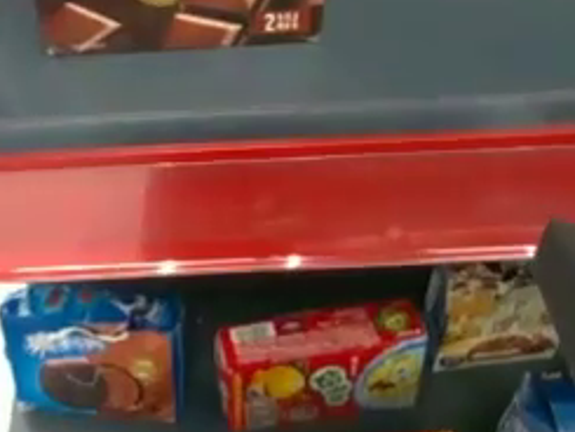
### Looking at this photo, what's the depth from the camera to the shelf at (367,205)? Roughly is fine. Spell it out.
twenty-three centimetres

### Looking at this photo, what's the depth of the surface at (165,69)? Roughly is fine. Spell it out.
twenty-four centimetres

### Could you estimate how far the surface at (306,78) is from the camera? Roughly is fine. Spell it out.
twenty-four centimetres

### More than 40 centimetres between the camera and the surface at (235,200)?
nope

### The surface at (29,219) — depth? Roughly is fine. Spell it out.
twenty-two centimetres

